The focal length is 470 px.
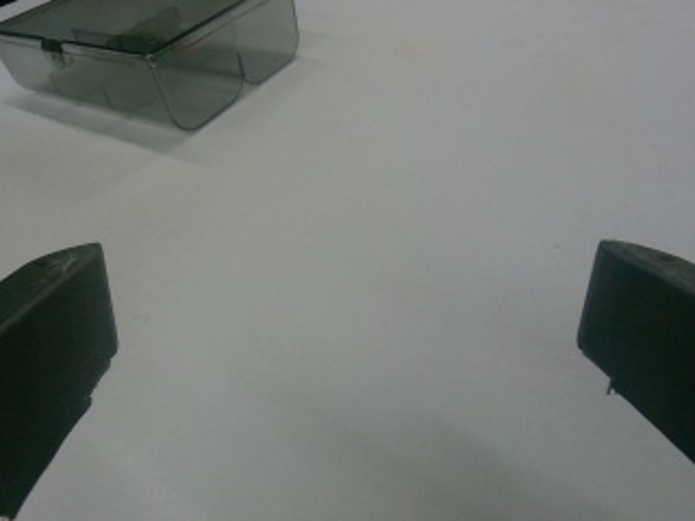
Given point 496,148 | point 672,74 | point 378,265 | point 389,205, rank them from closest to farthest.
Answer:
point 378,265, point 389,205, point 496,148, point 672,74

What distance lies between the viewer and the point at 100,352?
80mm

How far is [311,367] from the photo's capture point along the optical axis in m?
0.15

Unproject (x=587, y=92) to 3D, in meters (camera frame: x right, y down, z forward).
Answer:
(0.122, -0.086, 0.249)

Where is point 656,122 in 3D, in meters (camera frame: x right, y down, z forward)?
(0.139, -0.062, 0.223)

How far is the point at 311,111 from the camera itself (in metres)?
0.27

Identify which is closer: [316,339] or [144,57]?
[316,339]

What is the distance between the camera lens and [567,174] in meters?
0.20

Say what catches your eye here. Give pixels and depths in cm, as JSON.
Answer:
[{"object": "box", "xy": [148, 53], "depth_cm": 22.8}]

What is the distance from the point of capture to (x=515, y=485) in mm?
120

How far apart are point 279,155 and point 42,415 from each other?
0.634 ft

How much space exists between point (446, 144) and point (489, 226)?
0.06 meters

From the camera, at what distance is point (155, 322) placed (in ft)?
0.56

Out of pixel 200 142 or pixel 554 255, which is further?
pixel 200 142

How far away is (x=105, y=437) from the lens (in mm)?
140

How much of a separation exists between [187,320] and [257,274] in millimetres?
31

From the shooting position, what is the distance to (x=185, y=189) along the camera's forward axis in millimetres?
230

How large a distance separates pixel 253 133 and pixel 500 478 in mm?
209
